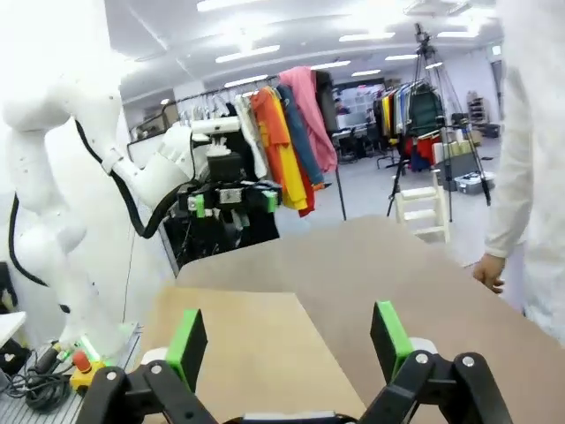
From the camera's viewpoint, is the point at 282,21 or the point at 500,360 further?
the point at 282,21

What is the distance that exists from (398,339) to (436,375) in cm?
2.1

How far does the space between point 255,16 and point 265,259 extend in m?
3.477

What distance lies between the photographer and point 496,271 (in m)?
0.505

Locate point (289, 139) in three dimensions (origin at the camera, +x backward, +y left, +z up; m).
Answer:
(-1.756, -0.035, 0.448)

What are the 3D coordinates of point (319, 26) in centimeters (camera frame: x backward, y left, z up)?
(-398.3, -51.8, 275.1)

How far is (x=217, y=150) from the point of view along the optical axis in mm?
520

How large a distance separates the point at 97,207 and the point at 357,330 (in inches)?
62.67

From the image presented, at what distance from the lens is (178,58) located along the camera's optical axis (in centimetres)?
397.2

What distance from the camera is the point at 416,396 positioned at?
0.081 m

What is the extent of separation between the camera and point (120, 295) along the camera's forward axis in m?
1.660

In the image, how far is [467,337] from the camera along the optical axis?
14.25 inches

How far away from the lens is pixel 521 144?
15.74 inches

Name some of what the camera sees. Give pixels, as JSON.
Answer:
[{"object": "lid", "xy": [257, 354]}]

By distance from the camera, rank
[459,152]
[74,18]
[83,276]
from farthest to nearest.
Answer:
[459,152], [74,18], [83,276]

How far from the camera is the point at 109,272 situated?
5.300ft

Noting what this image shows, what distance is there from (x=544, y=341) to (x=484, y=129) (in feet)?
19.294

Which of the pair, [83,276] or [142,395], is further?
[83,276]
